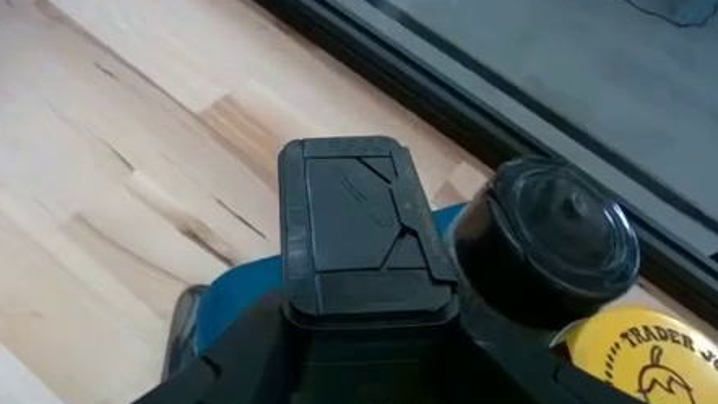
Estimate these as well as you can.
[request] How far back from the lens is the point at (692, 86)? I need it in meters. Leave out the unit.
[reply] 2.249
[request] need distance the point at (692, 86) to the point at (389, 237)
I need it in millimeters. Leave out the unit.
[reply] 2566
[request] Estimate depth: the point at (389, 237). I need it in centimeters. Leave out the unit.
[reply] 10.1
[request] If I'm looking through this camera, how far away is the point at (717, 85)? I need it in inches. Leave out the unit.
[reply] 90.9
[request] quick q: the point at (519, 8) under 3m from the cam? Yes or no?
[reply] Yes.
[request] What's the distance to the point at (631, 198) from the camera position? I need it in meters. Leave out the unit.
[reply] 1.735
